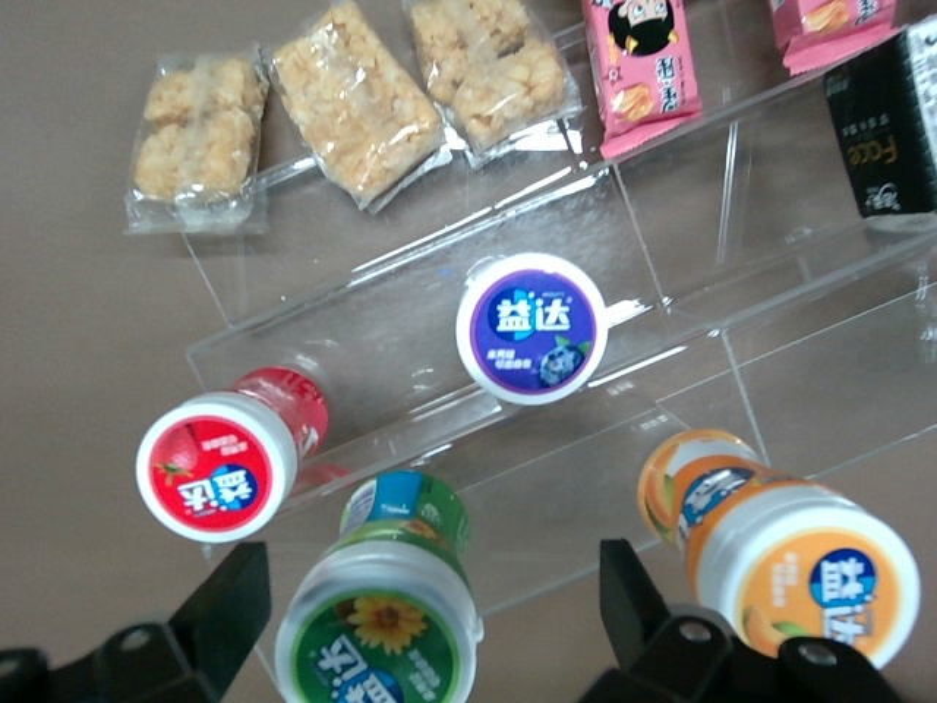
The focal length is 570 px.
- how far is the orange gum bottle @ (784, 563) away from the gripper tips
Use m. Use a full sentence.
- From the end effector fingertips to the orange gum bottle @ (784, 563) it is 0.092 meters.
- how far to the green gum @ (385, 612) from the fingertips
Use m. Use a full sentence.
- The straight-line distance between the gripper tips and the green gum @ (385, 612) is 0.022 meters.
